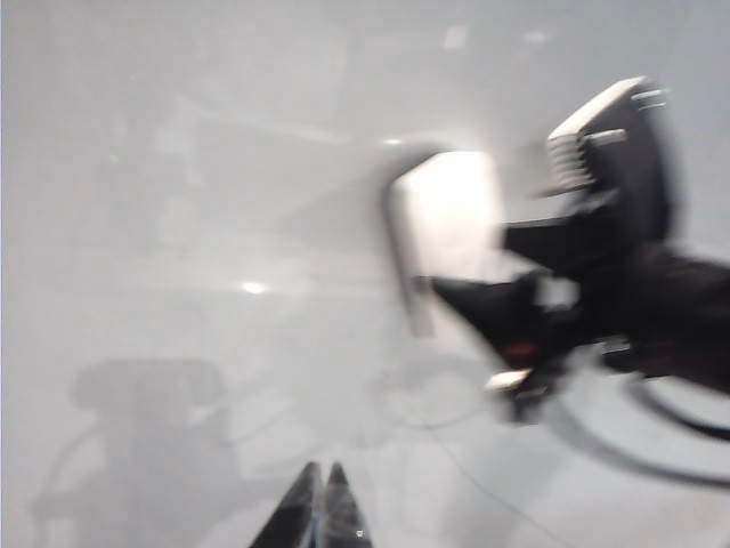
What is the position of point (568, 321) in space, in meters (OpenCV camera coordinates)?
(0.101, 0.024, 0.271)

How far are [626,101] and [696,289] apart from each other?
9.5 cm

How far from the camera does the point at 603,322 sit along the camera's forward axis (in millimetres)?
263

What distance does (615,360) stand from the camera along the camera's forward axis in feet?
0.856

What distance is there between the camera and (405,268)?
1.146 feet

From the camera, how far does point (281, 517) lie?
0.082m

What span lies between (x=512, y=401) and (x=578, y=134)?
0.132 m

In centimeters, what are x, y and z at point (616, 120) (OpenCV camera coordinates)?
(11.4, -7.3, 24.6)

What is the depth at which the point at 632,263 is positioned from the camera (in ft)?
0.856

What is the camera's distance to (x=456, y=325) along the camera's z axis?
1.208 ft

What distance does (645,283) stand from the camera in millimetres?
250

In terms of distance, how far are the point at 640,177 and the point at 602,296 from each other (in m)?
0.062

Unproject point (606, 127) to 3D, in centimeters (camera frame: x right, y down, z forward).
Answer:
(10.7, -6.9, 24.2)

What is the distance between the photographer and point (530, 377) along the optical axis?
25.7 centimetres

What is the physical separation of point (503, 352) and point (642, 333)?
65 millimetres

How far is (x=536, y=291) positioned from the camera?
0.899 ft

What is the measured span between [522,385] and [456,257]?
4.68 inches
